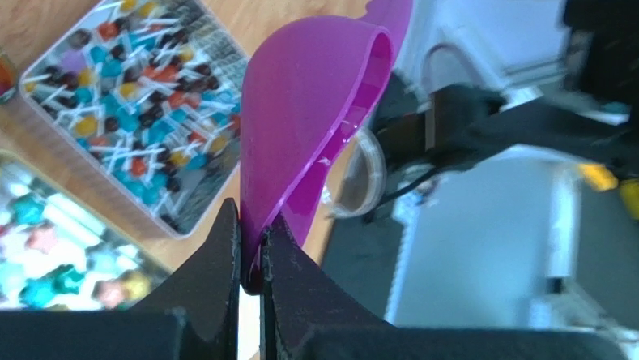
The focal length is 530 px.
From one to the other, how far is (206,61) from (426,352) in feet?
1.556

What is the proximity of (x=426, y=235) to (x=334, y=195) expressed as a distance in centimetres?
17.5

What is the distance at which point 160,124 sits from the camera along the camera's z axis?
0.437 metres

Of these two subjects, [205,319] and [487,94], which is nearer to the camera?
[205,319]

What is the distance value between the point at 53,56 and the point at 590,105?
37.4 cm

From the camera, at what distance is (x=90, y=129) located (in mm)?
392

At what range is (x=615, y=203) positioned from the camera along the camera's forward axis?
366.9 centimetres

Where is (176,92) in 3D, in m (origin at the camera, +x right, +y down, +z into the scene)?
(-0.127, -0.078, 0.451)

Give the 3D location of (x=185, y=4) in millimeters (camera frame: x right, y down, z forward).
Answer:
(-119, -155, 446)

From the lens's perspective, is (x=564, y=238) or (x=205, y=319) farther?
(x=564, y=238)

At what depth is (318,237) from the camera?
1.893ft

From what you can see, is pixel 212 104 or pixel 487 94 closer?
pixel 212 104

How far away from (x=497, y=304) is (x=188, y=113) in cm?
57.9

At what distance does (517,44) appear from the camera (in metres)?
0.889

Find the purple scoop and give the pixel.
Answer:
(314, 107)

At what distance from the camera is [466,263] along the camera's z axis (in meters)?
0.778

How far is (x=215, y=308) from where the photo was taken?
76 millimetres

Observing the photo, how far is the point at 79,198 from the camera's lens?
1.278 feet
